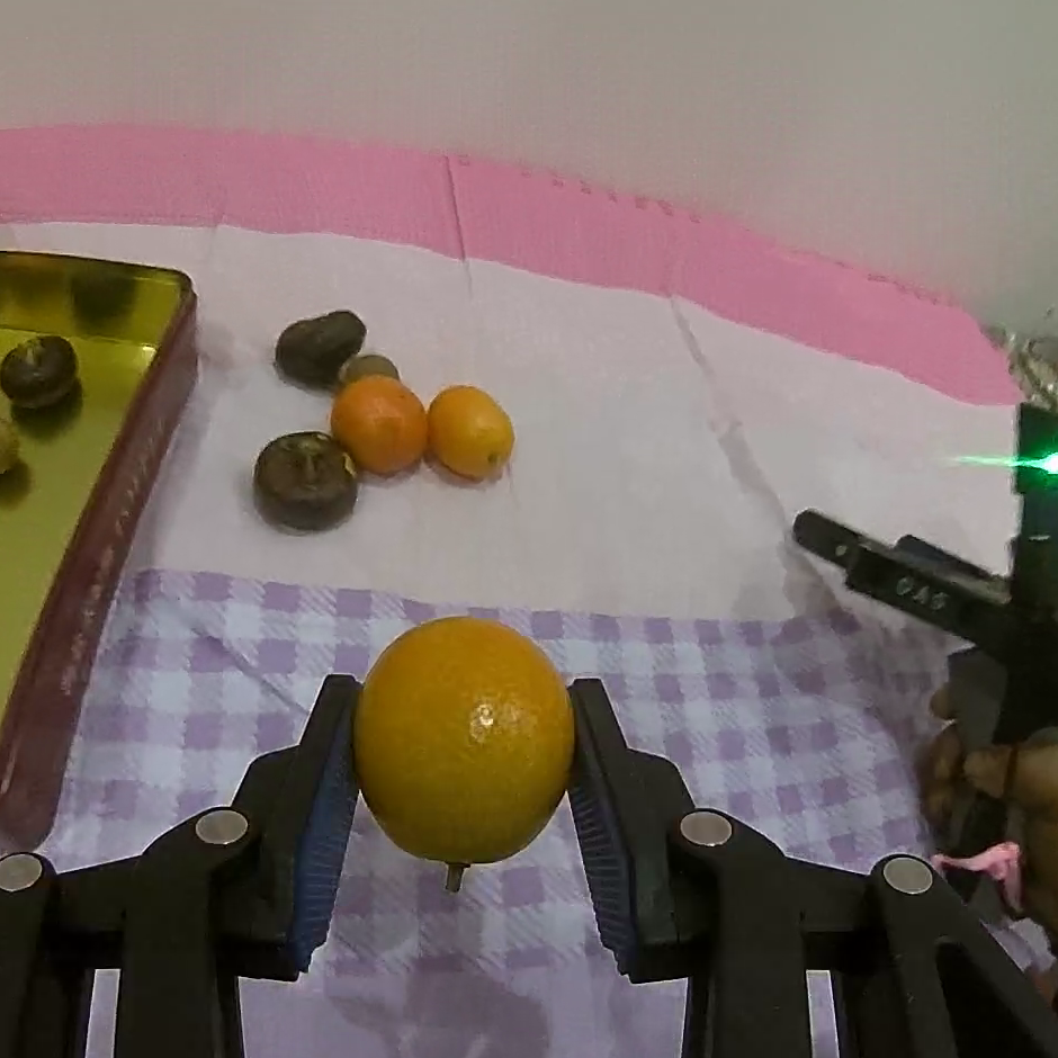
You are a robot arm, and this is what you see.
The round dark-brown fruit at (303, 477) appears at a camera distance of 26.0 centimeters.
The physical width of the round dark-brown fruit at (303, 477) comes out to 4.1 centimeters.
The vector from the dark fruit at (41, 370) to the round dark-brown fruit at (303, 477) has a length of 13.2 centimeters.
